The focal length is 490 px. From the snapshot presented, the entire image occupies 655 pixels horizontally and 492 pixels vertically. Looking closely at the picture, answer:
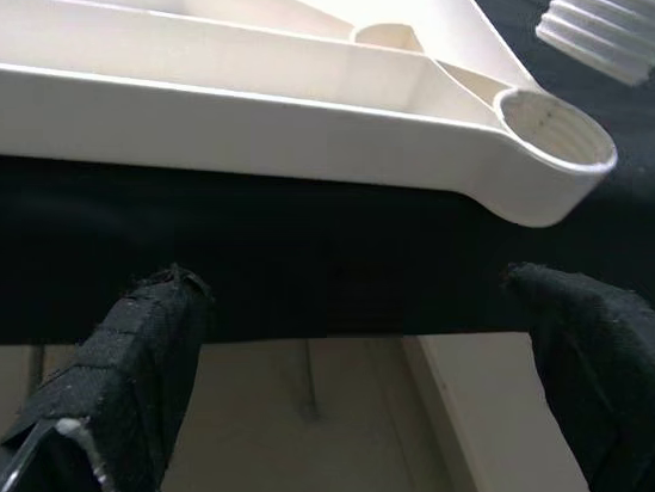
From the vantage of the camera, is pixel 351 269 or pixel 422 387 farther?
pixel 422 387

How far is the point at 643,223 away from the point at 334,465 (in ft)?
2.352

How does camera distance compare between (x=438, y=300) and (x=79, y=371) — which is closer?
(x=79, y=371)

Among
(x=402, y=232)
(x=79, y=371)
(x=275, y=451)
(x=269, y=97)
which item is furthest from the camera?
(x=275, y=451)

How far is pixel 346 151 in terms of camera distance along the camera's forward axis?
6.65 inches

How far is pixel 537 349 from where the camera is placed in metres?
0.093

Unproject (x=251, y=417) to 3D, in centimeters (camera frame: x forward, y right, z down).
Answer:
(83.2, -12.8, 28.8)

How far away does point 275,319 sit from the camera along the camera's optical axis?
0.220 metres

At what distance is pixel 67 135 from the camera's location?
15.0 cm

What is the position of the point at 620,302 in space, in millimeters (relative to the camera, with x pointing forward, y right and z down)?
(76, 46, 9)

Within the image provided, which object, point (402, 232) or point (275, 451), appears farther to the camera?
point (275, 451)

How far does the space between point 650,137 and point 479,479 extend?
711mm

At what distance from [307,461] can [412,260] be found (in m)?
0.705

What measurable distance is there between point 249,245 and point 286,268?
0.066 ft

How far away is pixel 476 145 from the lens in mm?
176

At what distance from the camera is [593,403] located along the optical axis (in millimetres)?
75

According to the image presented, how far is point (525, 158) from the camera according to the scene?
0.582 feet

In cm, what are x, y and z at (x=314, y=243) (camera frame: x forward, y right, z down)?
(19.3, -0.5, -0.1)

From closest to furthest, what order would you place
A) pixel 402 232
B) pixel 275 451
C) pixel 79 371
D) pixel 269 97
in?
pixel 79 371 → pixel 269 97 → pixel 402 232 → pixel 275 451

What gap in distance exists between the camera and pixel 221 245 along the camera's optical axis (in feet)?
0.602

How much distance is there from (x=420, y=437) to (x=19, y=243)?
83.2 centimetres

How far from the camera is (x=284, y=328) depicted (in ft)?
0.744
